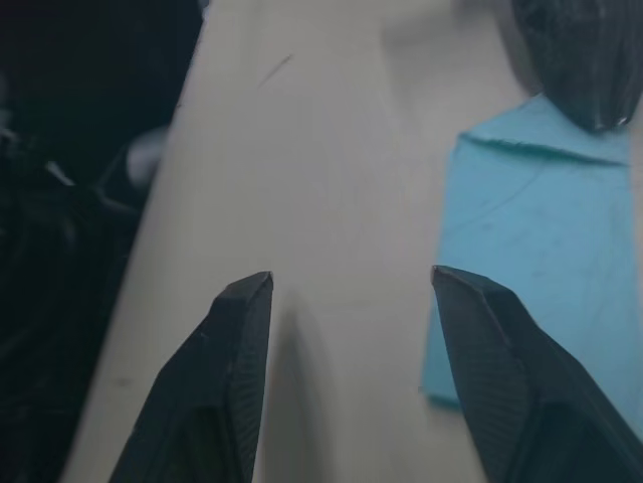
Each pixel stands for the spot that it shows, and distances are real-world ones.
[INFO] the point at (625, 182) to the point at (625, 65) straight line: 3 centimetres
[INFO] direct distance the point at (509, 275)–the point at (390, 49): 12 centimetres
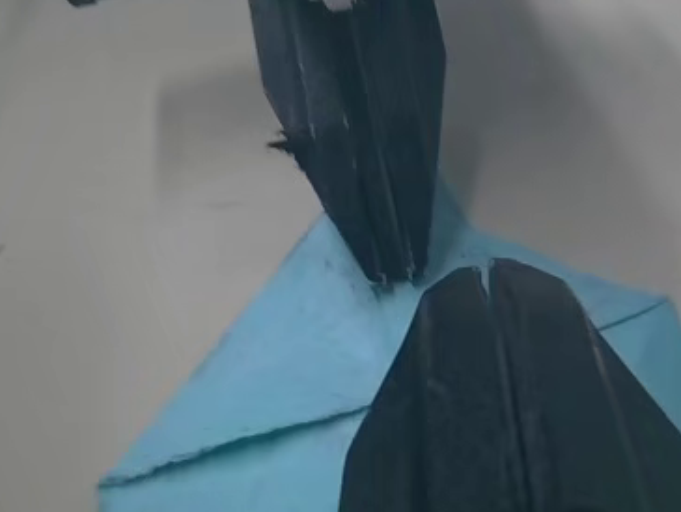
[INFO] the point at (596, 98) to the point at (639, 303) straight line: 6 centimetres
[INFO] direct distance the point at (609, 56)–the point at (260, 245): 10 centimetres
